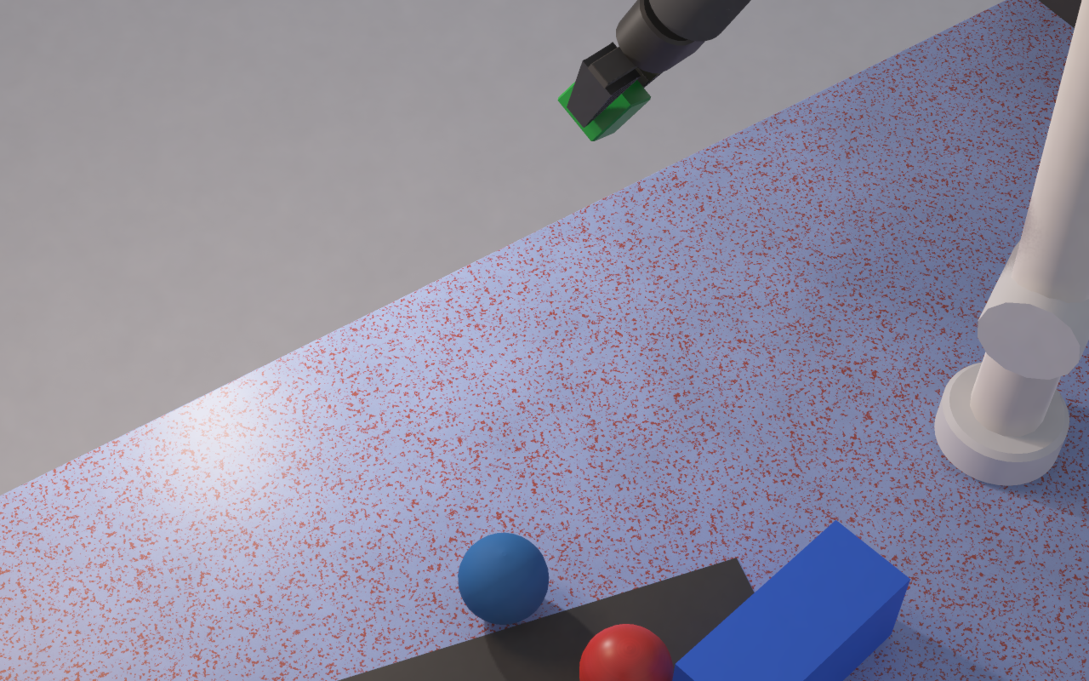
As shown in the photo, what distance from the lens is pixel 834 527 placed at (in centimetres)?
112.7

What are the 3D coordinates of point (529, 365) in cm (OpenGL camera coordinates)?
(-1.0, -1.8, -128.5)

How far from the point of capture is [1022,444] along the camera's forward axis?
1211 millimetres

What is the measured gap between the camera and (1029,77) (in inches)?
58.60

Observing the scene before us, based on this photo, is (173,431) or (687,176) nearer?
(173,431)

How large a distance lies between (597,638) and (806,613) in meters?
0.12

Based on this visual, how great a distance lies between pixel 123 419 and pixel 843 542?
1.09 metres

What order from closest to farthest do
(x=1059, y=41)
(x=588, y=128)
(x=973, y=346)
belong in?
(x=588, y=128), (x=973, y=346), (x=1059, y=41)

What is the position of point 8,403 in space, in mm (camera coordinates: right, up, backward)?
(-587, -69, -2006)

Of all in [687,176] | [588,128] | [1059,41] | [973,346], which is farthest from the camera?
[1059,41]

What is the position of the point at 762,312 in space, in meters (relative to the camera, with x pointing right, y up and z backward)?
(0.157, 0.020, -1.322)

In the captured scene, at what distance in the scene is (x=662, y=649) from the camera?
1.09m

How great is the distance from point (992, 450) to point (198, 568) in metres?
0.52

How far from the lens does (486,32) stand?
2.41 meters

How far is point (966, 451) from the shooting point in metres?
1.22

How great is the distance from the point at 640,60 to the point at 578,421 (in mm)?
266

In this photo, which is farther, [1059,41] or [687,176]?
[1059,41]

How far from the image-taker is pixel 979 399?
1.21 m

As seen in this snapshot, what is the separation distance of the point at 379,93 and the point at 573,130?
25.3cm

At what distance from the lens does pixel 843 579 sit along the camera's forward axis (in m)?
1.10

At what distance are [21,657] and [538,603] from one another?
32.0 cm

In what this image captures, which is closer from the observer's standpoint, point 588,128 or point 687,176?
point 588,128

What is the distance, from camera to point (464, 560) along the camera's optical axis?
1.13 metres
